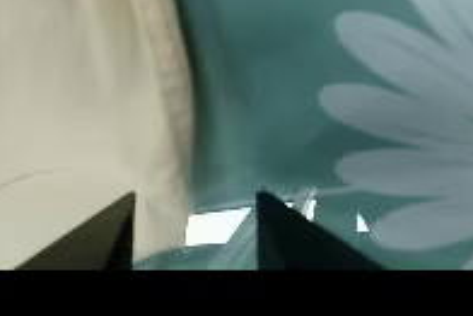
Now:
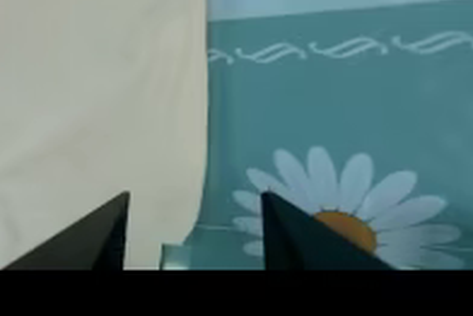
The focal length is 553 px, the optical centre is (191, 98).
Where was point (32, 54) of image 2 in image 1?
out of view
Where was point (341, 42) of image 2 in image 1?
out of view
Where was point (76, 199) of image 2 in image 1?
[79, 182]
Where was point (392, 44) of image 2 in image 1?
out of view
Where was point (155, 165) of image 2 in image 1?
[167, 78]
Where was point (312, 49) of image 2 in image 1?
out of view
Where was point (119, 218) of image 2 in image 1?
on the gripper
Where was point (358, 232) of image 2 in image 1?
out of view
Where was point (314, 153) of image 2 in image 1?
out of view
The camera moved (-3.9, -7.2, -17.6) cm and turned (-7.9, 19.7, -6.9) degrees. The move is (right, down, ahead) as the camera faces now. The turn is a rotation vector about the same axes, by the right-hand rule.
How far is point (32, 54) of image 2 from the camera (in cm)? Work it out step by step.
Same point in image 1: out of view, so can't triangulate
Depth by eye ≈ 31.8 cm
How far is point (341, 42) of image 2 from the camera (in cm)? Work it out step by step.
Same point in image 1: out of view, so can't triangulate
Depth by eye ≈ 25.2 cm
